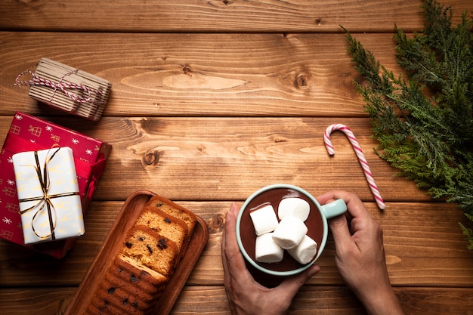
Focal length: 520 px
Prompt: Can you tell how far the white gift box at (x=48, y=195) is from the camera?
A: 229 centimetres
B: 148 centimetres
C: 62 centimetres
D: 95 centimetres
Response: C: 62 centimetres

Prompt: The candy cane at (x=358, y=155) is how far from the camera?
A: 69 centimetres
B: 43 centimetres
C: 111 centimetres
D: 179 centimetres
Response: A: 69 centimetres

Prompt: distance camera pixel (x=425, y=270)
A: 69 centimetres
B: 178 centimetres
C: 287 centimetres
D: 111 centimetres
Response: A: 69 centimetres

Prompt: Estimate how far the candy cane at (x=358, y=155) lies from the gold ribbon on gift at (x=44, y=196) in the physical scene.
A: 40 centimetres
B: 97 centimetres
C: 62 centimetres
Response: A: 40 centimetres

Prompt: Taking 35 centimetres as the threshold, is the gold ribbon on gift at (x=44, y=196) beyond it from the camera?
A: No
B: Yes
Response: B: Yes

